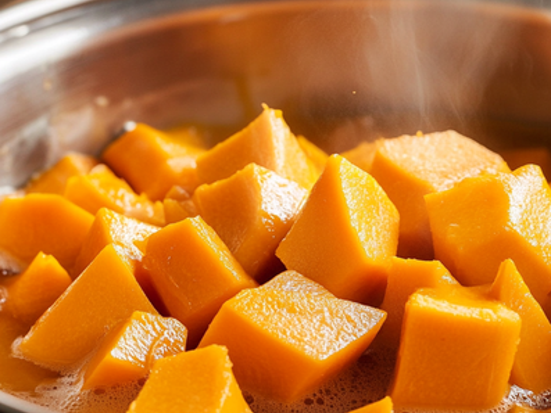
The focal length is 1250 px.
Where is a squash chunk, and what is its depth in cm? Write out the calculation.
Position in the image: (292, 336)
Edge pixels: (200, 344), (380, 326)
Apparent size = sqrt((380 - 200)^2 + (344 - 326)^2) = 181 px
True size: about 4.5 cm
Distance from the camera = focal length * true size / apparent size = 1250 * 4.5 / 181 = 31.1 cm
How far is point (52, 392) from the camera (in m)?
0.322
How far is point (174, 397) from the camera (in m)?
0.286
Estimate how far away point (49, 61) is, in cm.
40.9
